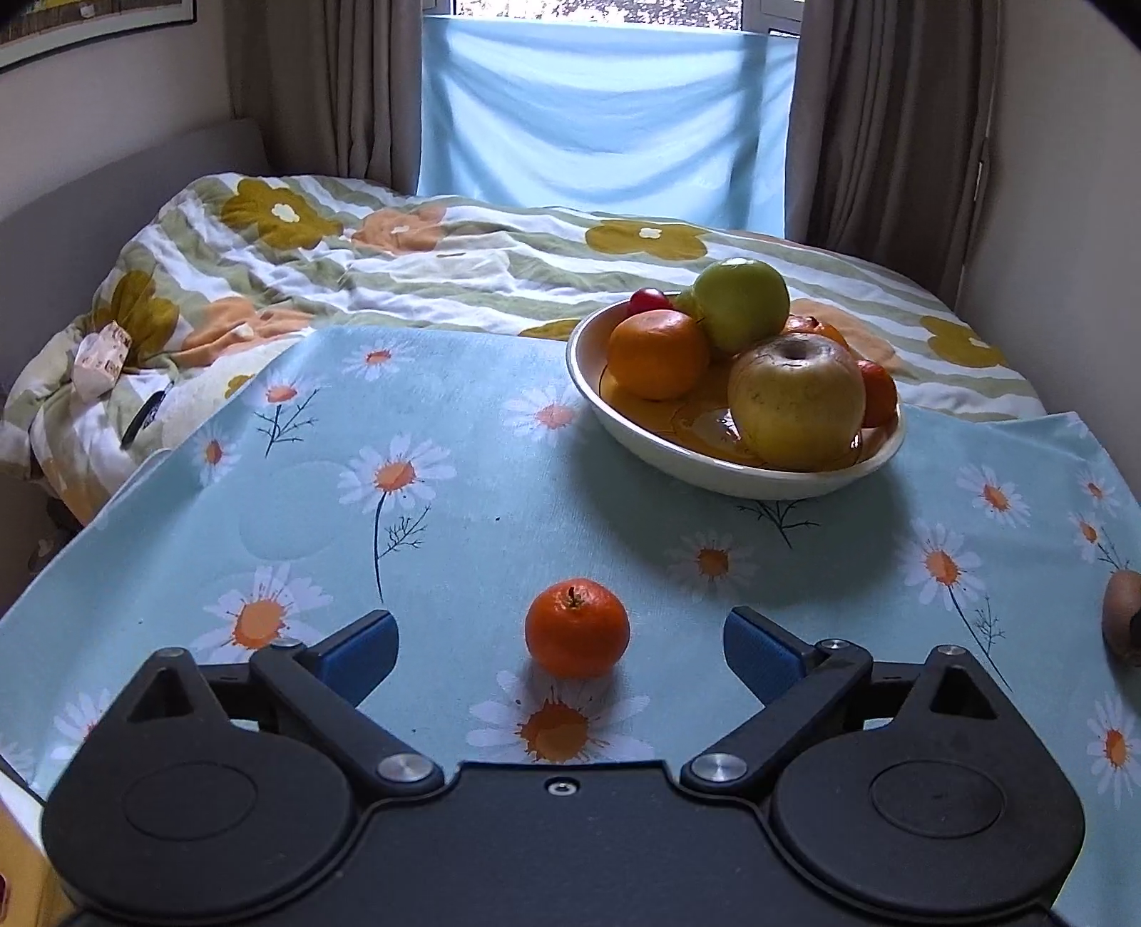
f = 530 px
Would a 20 mm slot accommodate the tangerine near column 578, row 628 widthwise? True or false? false
Checking: how far is the fruit bowl near column 735, row 476 from my camera right now? The camera is 225 mm from the fruit bowl near column 735, row 476.
